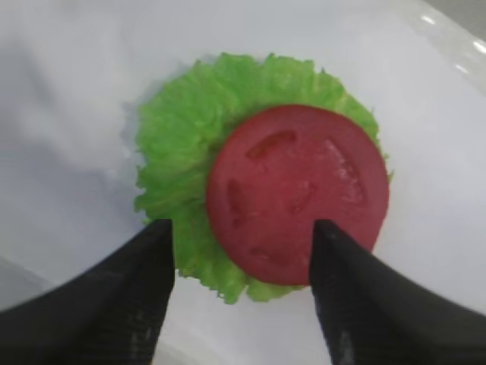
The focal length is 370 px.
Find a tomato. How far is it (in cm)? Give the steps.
Position in the image: (296, 191)
Endpoints: (215, 236), (376, 148)
Size in pixels = sqrt((376 - 215)^2 + (236 - 148)^2) = 183 px
Actual size: about 8.0 cm
Distance from the camera = focal length * actual size / size in pixels = 370 * 8.0 / 183 = 16.2 cm
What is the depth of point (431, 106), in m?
0.20
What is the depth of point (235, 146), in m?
0.16
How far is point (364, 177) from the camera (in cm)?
16.1
